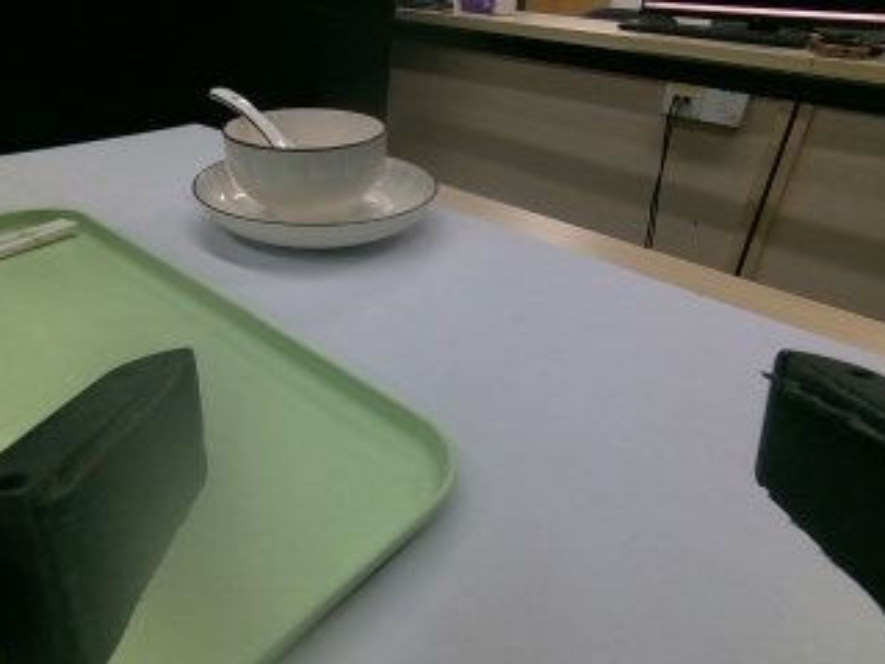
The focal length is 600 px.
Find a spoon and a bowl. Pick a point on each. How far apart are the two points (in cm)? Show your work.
Spoon: pixel (228, 98), depth ≈ 44.3 cm
Bowl: pixel (305, 181), depth ≈ 39.1 cm
Offset across the image ≈ 10.1 cm
Depth offset = 44.3 - 39.1 = 5.2 cm
Total distance = √(offset across the image² + depth offset²) = √(10.1² + 5.2²) = 11.4 cm
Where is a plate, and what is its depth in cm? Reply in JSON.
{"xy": [302, 233], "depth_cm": 38.8}
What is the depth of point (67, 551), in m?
0.059
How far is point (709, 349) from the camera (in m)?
0.337
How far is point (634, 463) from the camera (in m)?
0.256
